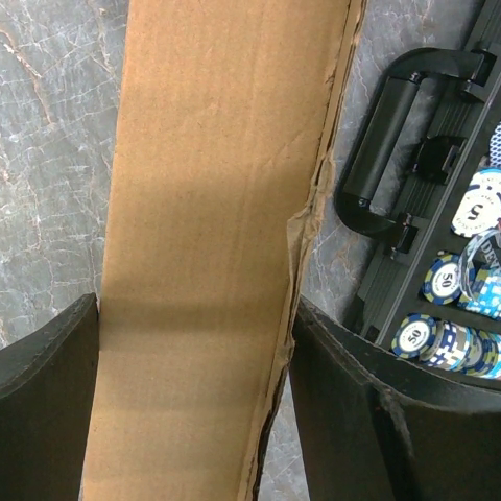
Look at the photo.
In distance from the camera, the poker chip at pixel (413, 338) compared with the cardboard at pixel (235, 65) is farther.
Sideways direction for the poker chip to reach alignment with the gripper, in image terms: left.
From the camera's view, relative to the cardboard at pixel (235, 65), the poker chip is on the right.
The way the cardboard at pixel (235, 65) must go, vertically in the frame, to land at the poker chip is down.
